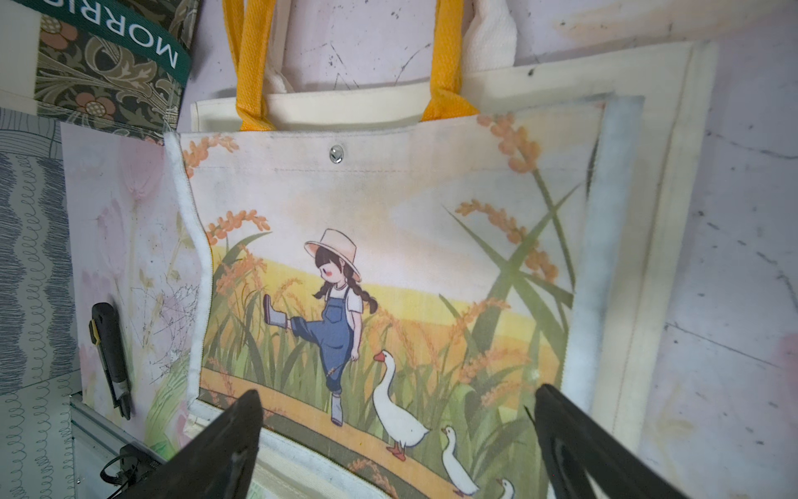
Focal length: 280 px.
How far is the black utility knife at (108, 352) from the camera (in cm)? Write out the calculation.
True span ≈ 14.2 cm
Endpoints: (100, 302), (118, 408)
Span in the image = √((118 − 100)² + (408 − 302)²) = 108 px
Distance = focal length × true span / span in the image = 280 × 14.2 / 108 = 36.8 cm
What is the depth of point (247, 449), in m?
0.086
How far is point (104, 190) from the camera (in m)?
0.402
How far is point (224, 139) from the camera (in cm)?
22.0
